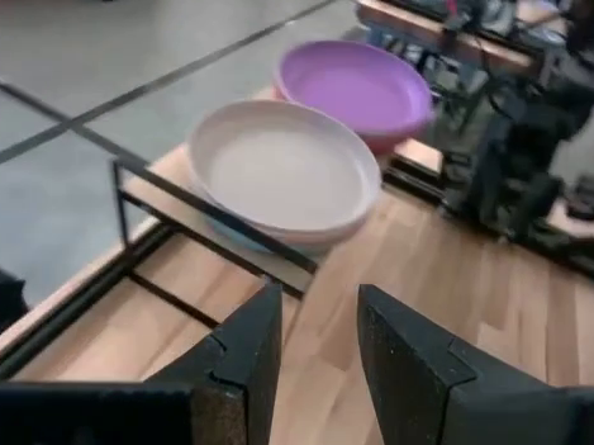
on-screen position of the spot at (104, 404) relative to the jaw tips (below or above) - below
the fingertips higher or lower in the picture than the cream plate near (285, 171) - lower
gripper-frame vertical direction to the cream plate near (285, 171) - down
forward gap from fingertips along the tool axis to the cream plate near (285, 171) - 30.8 cm
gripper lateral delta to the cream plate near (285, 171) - left 1.3 cm
